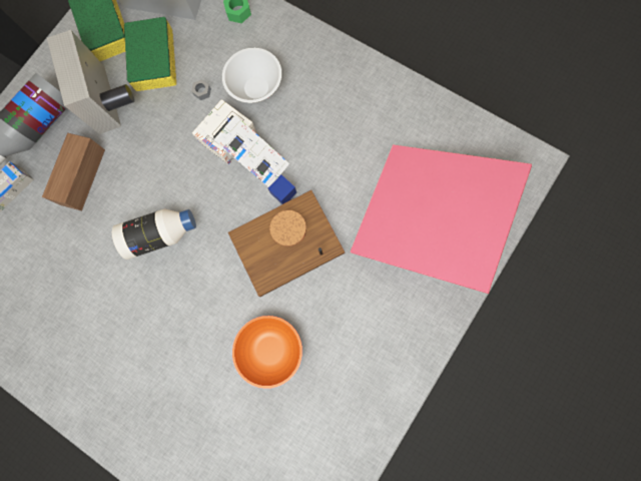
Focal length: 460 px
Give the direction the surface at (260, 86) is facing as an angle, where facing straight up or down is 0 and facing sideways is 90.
0 degrees.
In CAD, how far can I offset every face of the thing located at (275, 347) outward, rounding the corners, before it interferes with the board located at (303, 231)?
3 cm.
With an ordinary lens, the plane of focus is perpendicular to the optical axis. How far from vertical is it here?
78 degrees.
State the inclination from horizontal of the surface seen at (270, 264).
0 degrees.
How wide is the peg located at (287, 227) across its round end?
5 cm.
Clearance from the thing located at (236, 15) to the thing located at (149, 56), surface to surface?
9 cm.
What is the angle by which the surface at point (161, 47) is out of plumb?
89 degrees.
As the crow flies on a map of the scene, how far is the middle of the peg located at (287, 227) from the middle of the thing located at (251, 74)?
24 cm.
